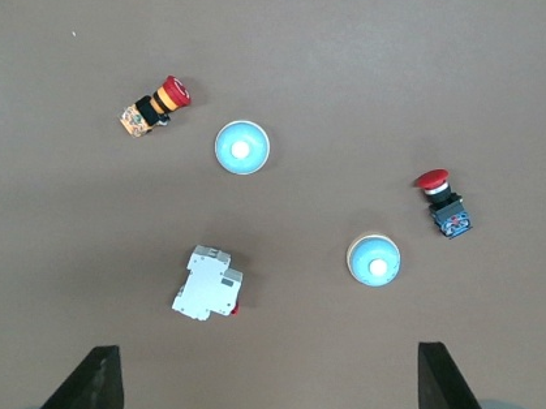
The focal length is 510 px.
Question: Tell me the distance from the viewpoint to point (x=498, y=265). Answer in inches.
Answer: 24.4 in.

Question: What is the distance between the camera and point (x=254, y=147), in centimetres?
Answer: 56.7 cm.

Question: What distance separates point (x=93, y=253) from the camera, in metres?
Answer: 0.630 m.

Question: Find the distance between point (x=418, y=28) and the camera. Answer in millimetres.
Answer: 565 mm.

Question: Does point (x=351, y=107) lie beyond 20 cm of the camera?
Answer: Yes.

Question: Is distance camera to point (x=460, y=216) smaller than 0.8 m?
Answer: Yes.

